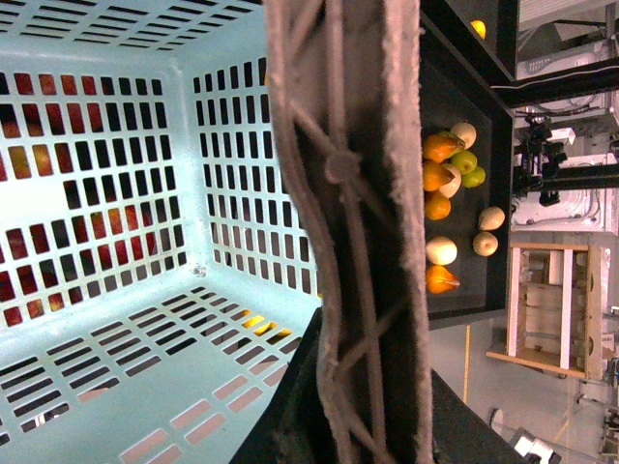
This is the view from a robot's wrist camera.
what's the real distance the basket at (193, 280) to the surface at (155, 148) Best guess: 12.0 centimeters.
